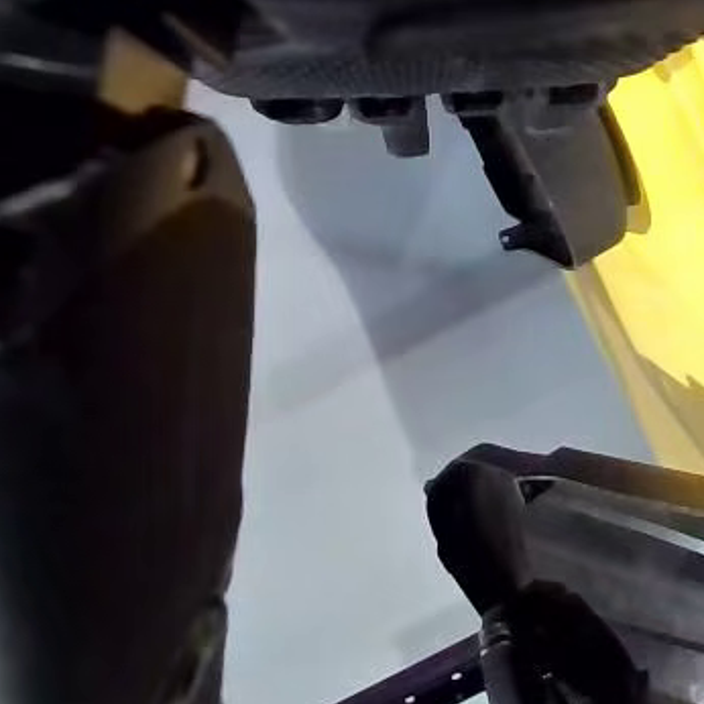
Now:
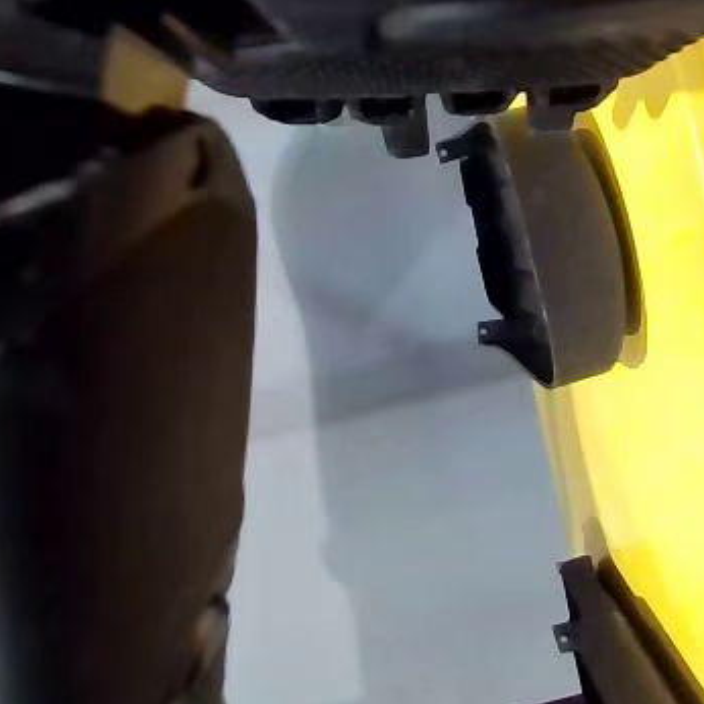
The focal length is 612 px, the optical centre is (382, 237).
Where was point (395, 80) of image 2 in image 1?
on the gripper
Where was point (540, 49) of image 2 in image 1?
on the gripper
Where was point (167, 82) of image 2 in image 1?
on the gripper
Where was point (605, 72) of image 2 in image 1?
on the gripper
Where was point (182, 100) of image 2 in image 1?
on the gripper
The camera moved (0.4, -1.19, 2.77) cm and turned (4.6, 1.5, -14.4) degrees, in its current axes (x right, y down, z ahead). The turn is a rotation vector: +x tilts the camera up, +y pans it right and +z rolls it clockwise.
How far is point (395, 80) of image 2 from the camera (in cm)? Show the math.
In image 1: it moves with the camera, so can't triangulate
Depth ≈ 7.6 cm
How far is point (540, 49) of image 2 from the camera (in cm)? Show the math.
In image 1: it moves with the camera, so can't triangulate
Depth ≈ 6.5 cm
